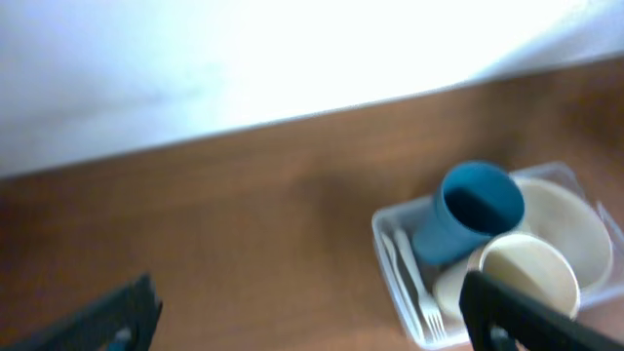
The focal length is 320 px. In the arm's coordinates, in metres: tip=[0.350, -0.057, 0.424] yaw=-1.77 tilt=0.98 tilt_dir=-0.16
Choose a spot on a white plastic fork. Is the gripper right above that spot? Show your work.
White plastic fork: pixel (430, 308)
Going straight down, the gripper lands at: (329, 342)
Offset right in the image: about 0.153 m
Offset up in the image: about 0.045 m
Image right, in the arm's axes = (cos(yaw), sin(yaw)) = (cos(-1.77), sin(-1.77)) = (-0.198, -0.980)
Image up, in the arm's axes = (-sin(yaw), cos(yaw)) = (0.980, -0.198)
Move = offset right * image right + offset up * image up = 0.153 * (-0.198, -0.980) + 0.045 * (0.980, -0.198) = (0.014, -0.159) m
New position = tip + move = (0.350, -0.057) + (0.014, -0.159) = (0.364, -0.216) m
Distance to move = sqrt(0.014^2 + (-0.159)^2) = 0.160 m
Lined up (within 0.02 m)? 0.160 >= 0.02, so no
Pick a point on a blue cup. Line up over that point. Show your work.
Blue cup: pixel (475, 213)
Going straight down, the gripper lands at: (329, 342)
Offset right in the image: about 0.207 m
Offset up in the image: about 0.156 m
Image right, in the arm's axes = (cos(yaw), sin(yaw)) = (cos(-1.77), sin(-1.77)) = (-0.198, -0.980)
Image up, in the arm's axes = (-sin(yaw), cos(yaw)) = (0.980, -0.198)
Move = offset right * image right + offset up * image up = 0.207 * (-0.198, -0.980) + 0.156 * (0.980, -0.198) = (0.112, -0.234) m
New position = tip + move = (0.350, -0.057) + (0.112, -0.234) = (0.462, -0.291) m
Distance to move = sqrt(0.112^2 + (-0.234)^2) = 0.259 m
Lined up already (within 0.02 m)? 0.259 >= 0.02, so no
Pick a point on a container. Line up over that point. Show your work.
Container: pixel (406, 214)
Going straight down, the gripper lands at: (329, 342)
Offset right in the image: about 0.121 m
Offset up in the image: about 0.172 m
Image right, in the arm's axes = (cos(yaw), sin(yaw)) = (cos(-1.77), sin(-1.77)) = (-0.198, -0.980)
Image up, in the arm's axes = (-sin(yaw), cos(yaw)) = (0.980, -0.198)
Move = offset right * image right + offset up * image up = 0.121 * (-0.198, -0.980) + 0.172 * (0.980, -0.198) = (0.145, -0.153) m
New position = tip + move = (0.350, -0.057) + (0.145, -0.153) = (0.495, -0.210) m
Distance to move = sqrt(0.145^2 + (-0.153)^2) = 0.211 m
Lined up already (within 0.02 m)? 0.211 >= 0.02, so no
